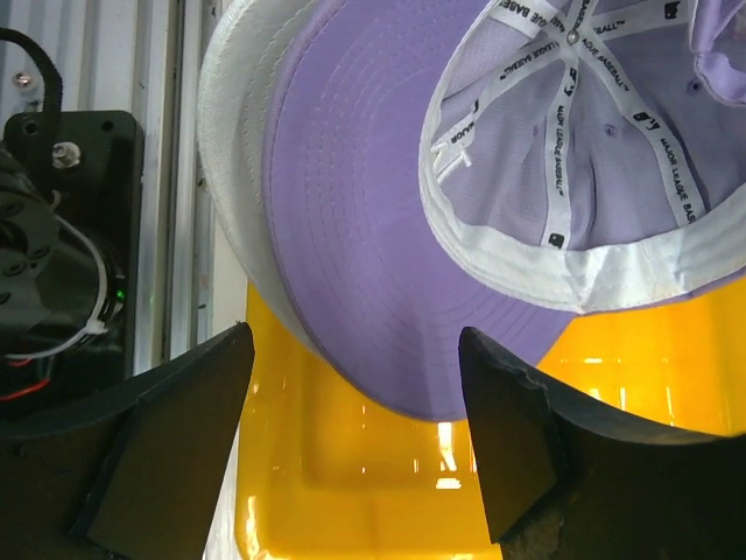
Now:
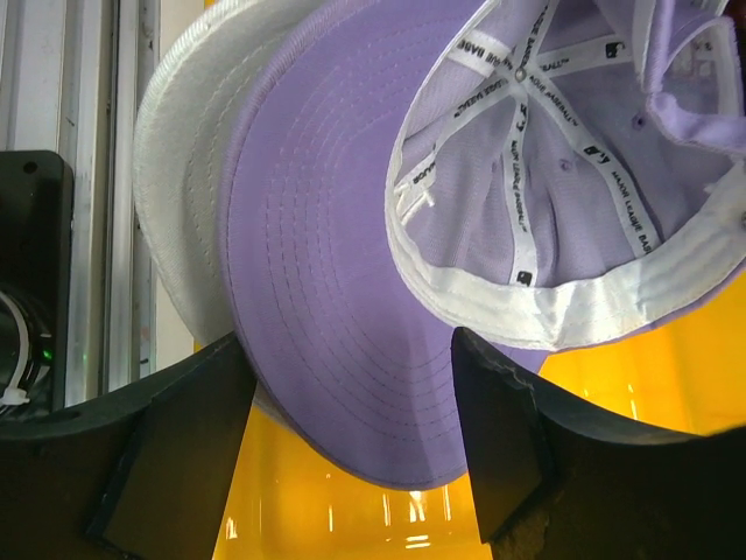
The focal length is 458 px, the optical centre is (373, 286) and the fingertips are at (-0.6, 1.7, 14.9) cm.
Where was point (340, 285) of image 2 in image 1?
[372, 229]
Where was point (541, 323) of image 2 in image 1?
[570, 285]
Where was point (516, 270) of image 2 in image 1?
[549, 232]
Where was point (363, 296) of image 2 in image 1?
[393, 242]
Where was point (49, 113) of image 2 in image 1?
[123, 76]
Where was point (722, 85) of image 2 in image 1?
out of view
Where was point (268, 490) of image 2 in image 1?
[309, 418]
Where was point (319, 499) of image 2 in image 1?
[356, 431]
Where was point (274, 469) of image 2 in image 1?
[314, 397]
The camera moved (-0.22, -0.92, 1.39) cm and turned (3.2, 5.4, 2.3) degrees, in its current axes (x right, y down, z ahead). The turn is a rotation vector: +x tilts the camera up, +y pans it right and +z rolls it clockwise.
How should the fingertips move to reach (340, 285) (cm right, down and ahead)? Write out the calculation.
Same point in image 1: (372, 229)
Lens distortion: small
With the camera's turn undone = (372, 229) rotated by (-3.2, -5.4, -2.3) degrees = (327, 256)
Shift in y = 256 - 285 = -29 px
Pixels from centre = 256 - 286 = -30 px
Depth = (focal length * move down - pixels from centre * move ahead) / shift = (458 * (-0.92) - (-30) * 1.39) / (-29) = (-421.36 - (-41.7)) / (-29) = -379.66 / (-29) = 13.1 cm
Right of the camera = (x - centre x) * depth / focal length = (340 - 373) * 13.1 / 458 = -0.9 cm
Down from the camera = (y - centre y) * depth / focal length = (285 - 286) * 13.1 / 458 = 0.0 cm
From the fingertips = (right, down, depth) - fingertips = (-0.9, 0.0, 13.1) - (-0.6, 1.7, 14.9) = (-0.3, -1.7, -1.8) cm
Is that point where the fingertips would close? no
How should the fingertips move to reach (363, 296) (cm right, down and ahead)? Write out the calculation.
Same point in image 1: (393, 242)
Lens distortion: small
With the camera's turn undone = (393, 242) rotated by (-3.2, -5.4, -2.3) degrees = (349, 268)
Shift in y = 268 - 296 = -28 px
Pixels from centre = 268 - 286 = -18 px
Depth = (focal length * move down - pixels from centre * move ahead) / shift = (458 * (-0.92) - (-18) * 1.39) / (-28) = (-421.36 - (-25.02)) / (-28) = -396.34 / (-28) = 14.2 cm
Right of the camera = (x - centre x) * depth / focal length = (363 - 373) * 14.2 / 458 = -0.3 cm
Down from the camera = (y - centre y) * depth / focal length = (296 - 286) * 14.2 / 458 = 0.3 cm
From the fingertips = (right, down, depth) - fingertips = (-0.3, 0.3, 14.2) - (-0.6, 1.7, 14.9) = (0.3, -1.4, -0.7) cm
Is that point where the fingertips would close? maybe
